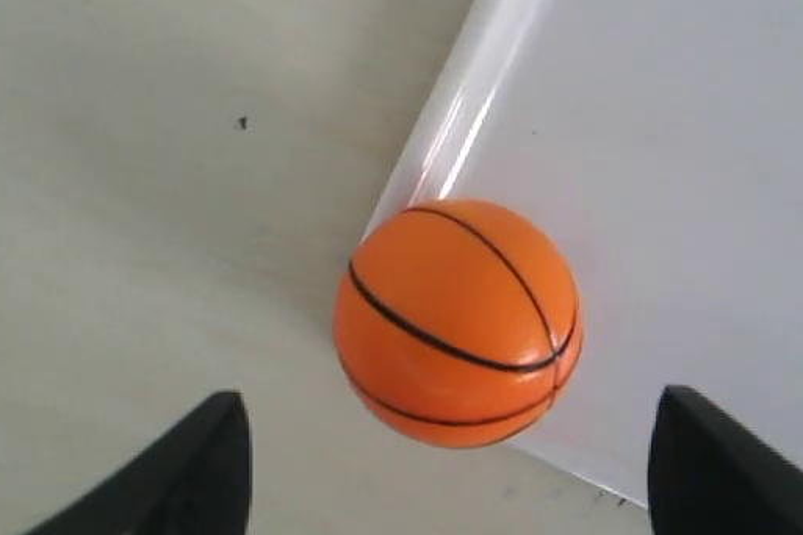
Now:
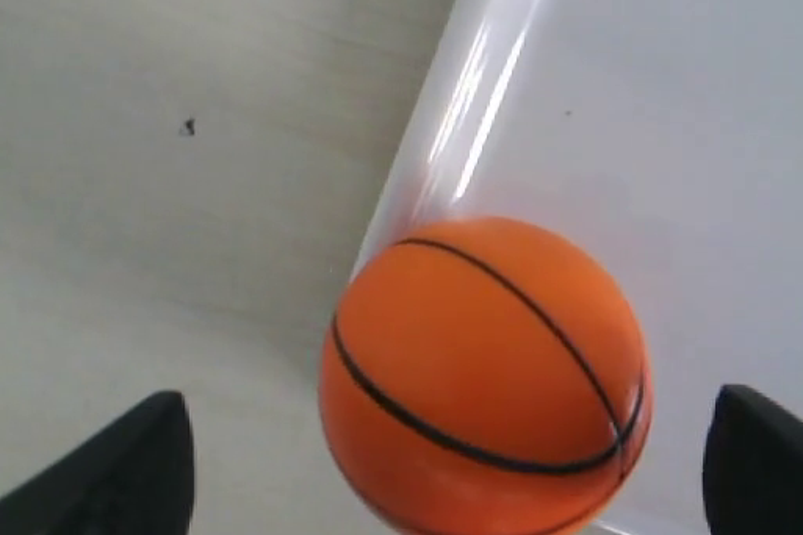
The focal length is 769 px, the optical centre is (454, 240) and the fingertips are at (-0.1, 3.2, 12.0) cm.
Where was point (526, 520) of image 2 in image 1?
[490, 406]
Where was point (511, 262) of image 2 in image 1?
[488, 227]
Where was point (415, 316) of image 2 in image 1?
[415, 257]
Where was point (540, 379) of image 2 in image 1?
[505, 308]
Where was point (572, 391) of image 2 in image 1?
[525, 318]
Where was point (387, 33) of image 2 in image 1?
[401, 64]
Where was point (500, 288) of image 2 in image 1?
[479, 243]
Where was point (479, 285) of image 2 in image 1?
[465, 240]
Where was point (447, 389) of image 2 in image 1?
[437, 309]
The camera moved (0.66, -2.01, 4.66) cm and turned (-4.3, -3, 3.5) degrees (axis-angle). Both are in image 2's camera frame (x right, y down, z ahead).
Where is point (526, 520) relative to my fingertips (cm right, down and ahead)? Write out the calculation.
In image 1: (490, 406)
Lens distortion: small
Corrected for the turn = (490, 406) rotated by (4.3, 3, -3.5) degrees = (538, 343)
Disparity in y = 343 − 520 = -177 px
Pixels from centre = 343 − 240 = 103 px
Depth = (focal length × move down − pixels from centre × move ahead) ÷ disparity = (769 × (-2.01) − 103 × 4.66) ÷ (-177) = (-1545.69 − 479.98) ÷ (-177) = -2025.67 ÷ (-177) = 11.4 cm
Right of the camera = (x − centre x) × depth ÷ focal length = (526 − 454) × 11.4 ÷ 769 = 1.1 cm
Down from the camera = (y − centre y) × depth ÷ focal length = (520 − 240) × 11.4 ÷ 769 = 4.2 cm
Offset = (right, down, depth) − fingertips = (1.1, 4.2, 11.4) − (-0.1, 3.2, 12.0) = (1.2, 1.0, -0.6) cm
Between the fingers? yes
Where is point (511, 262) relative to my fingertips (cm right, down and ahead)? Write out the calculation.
In image 1: (488, 227)
Lens distortion: small
Corrected for the turn = (488, 227) rotated by (4.3, 3, -3.5) degrees = (526, 166)
Disparity in y = 166 − 262 = -96 px
Pixels from centre = 166 − 240 = -74 px
Depth = (focal length × move down − pixels from centre × move ahead) ÷ disparity = (769 × (-2.01) − (-74) × 4.66) ÷ (-96) = (-1545.69 − (-344.84)) ÷ (-96) = -1200.85 ÷ (-96) = 12.5 cm
Right of the camera = (x − centre x) × depth ÷ focal length = (511 − 454) × 12.5 ÷ 769 = 0.9 cm
Down from the camera = (y − centre y) × depth ÷ focal length = (262 − 240) × 12.5 ÷ 769 = 0.4 cm
Offset = (right, down, depth) − fingertips = (0.9, 0.4, 12.5) − (-0.1, 3.2, 12.0) = (1.0, -2.8, 0.5) cm
Between the fingers? no
